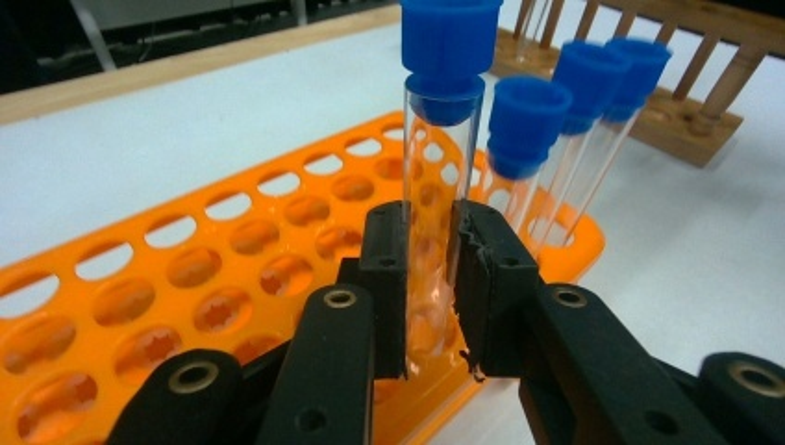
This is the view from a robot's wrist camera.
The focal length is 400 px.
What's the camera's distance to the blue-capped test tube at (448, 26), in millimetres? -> about 53 millimetres
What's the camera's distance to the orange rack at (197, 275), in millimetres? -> about 140 millimetres
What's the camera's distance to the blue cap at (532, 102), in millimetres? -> about 85 millimetres
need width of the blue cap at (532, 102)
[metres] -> about 0.014 metres
